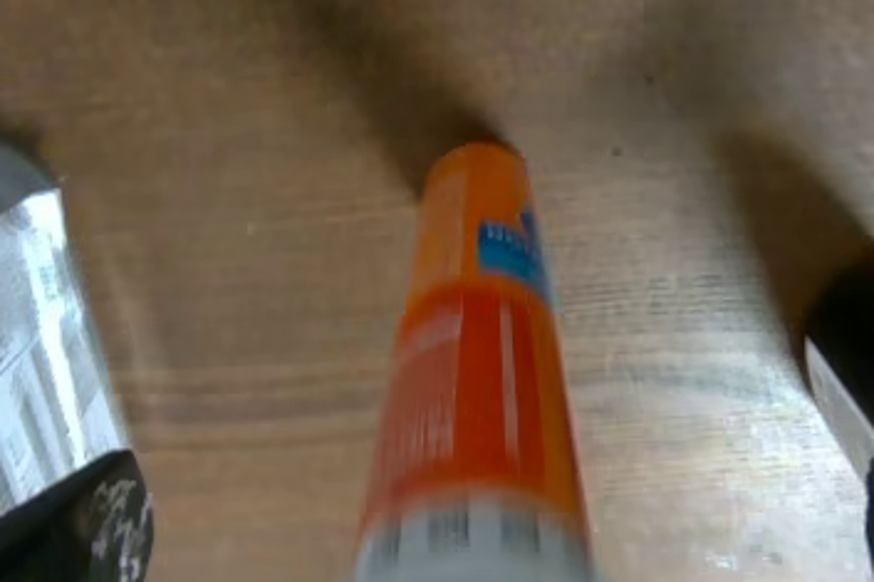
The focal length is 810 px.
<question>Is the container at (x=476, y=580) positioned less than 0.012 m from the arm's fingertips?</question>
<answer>no</answer>
